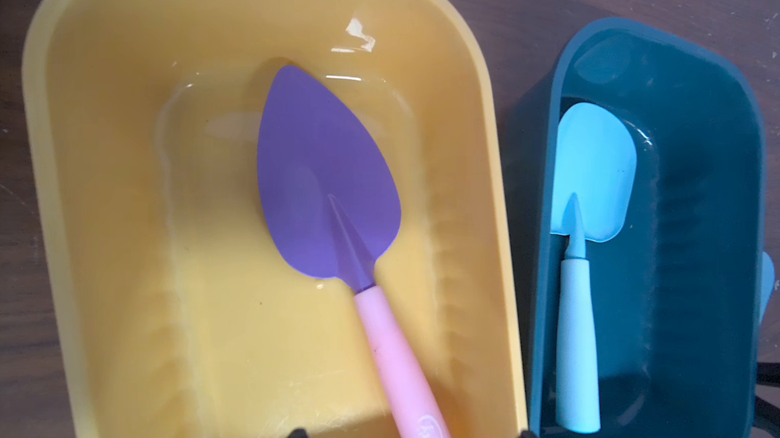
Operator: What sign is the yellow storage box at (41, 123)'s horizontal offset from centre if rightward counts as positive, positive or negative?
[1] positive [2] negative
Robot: [2]
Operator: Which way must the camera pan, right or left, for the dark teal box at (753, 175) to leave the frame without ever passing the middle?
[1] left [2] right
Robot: [1]
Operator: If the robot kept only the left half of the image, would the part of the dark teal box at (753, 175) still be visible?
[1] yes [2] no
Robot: [2]
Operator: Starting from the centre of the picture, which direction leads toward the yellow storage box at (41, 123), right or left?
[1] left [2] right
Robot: [1]
